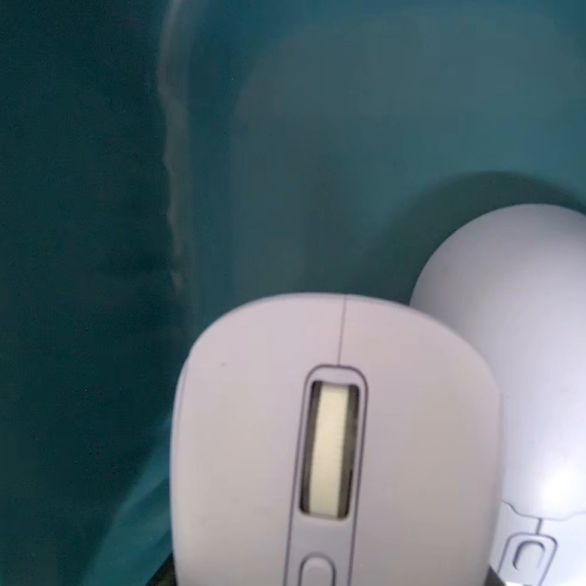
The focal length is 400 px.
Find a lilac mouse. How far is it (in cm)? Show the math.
Pixel: (333, 497)
Edge pixels: (171, 505), (495, 505)
Size in pixels = 495 - 171 = 324 px
True size ≈ 5.4 cm
Depth = focal length × true size / size in pixels = 400 × 5.4 / 324 = 6.7 cm
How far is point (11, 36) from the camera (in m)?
0.079
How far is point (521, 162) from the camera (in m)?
0.106
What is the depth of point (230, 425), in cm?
6.6
